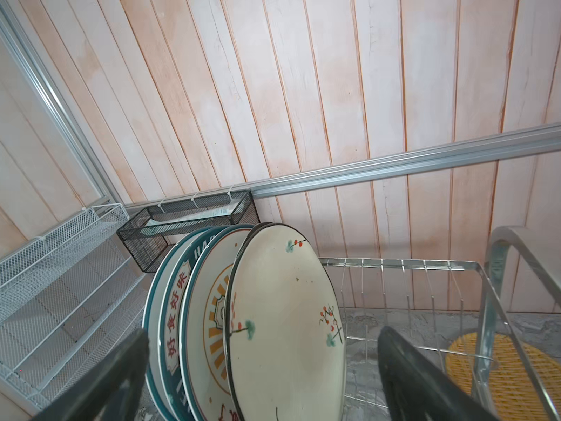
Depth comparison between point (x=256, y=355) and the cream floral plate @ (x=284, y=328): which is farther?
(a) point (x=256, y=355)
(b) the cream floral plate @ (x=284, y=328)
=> b
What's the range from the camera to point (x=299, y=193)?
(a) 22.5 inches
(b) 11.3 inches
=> a
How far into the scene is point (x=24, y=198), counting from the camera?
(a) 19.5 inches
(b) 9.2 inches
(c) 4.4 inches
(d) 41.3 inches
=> a
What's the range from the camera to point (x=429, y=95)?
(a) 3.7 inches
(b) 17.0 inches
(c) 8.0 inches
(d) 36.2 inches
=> b
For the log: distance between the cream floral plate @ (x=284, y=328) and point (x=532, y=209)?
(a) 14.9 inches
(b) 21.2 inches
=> b
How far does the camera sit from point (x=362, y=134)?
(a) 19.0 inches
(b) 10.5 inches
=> a
